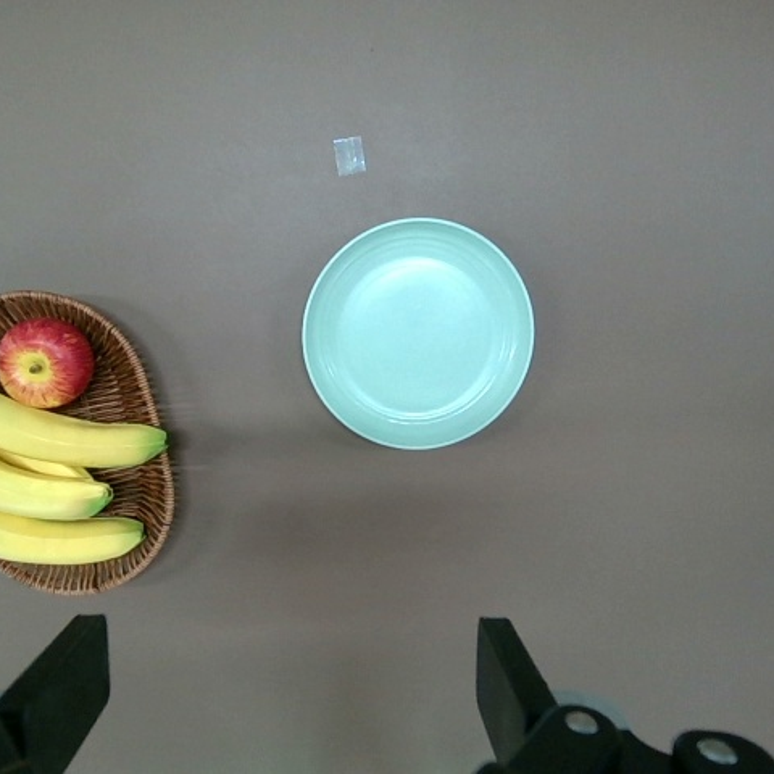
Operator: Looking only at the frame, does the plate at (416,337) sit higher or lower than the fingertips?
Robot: higher
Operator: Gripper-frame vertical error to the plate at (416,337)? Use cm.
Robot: 7.7 up
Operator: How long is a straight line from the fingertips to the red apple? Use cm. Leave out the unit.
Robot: 41.2
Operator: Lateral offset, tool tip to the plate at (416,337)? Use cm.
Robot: 8.3 right
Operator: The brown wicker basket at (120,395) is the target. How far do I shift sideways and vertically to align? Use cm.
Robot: 18.4 left, 2.5 up
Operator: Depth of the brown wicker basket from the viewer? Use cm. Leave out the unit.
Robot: 56.5
